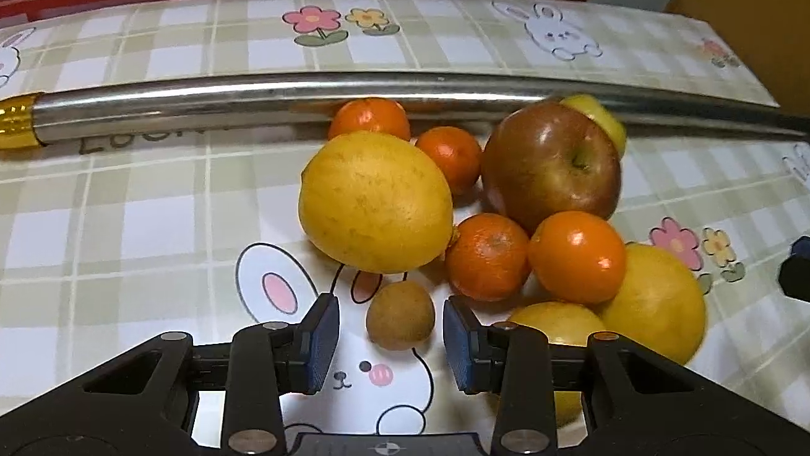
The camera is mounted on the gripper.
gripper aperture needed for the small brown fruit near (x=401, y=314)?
Approx. 2.6 cm.
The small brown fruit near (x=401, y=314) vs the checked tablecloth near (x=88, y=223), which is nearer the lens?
The small brown fruit.
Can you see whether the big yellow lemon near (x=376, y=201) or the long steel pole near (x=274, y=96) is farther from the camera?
The long steel pole.
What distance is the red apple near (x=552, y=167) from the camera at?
Approx. 18.0 cm.
